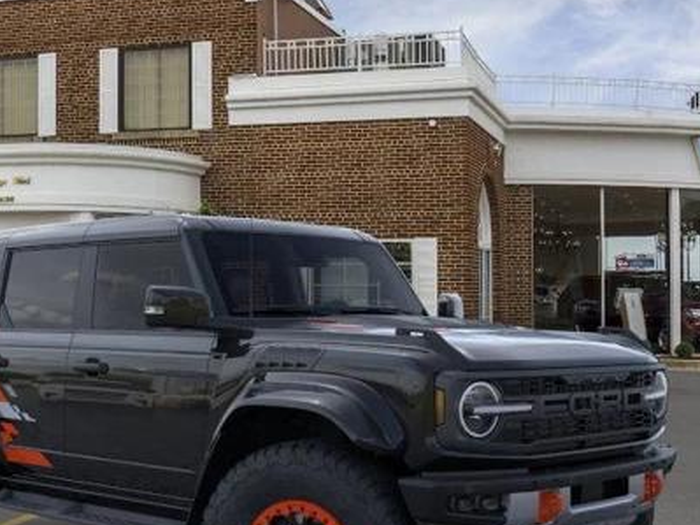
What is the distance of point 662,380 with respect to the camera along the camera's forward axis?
524 cm

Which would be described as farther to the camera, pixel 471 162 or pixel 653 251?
pixel 653 251

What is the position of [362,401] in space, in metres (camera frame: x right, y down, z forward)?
(0.05, 0.56, 4.35)

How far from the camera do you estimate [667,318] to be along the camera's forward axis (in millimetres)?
25194

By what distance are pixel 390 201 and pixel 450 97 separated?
227cm

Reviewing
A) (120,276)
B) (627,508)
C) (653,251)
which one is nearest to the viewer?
(627,508)

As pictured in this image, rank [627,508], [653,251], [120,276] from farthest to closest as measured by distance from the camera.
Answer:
[653,251] → [120,276] → [627,508]

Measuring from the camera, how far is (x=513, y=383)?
4407mm

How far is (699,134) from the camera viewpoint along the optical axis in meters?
25.2

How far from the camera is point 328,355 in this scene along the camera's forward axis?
15.0ft

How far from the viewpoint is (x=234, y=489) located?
15.0 ft

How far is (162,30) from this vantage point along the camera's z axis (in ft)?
77.9

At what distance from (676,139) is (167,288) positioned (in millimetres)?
22208

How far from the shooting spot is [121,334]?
17.9 feet

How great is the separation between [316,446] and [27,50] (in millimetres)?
22211

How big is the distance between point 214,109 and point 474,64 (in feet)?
18.0

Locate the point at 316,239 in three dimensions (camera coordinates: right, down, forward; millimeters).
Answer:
(-183, -124, 5953)

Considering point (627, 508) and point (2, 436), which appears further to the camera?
point (2, 436)

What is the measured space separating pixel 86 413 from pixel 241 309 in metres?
0.99

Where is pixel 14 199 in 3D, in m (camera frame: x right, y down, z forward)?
(-6.54, -1.24, 21.01)

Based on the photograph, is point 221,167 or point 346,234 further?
point 221,167

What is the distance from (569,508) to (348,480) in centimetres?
92

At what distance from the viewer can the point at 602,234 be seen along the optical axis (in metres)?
25.0
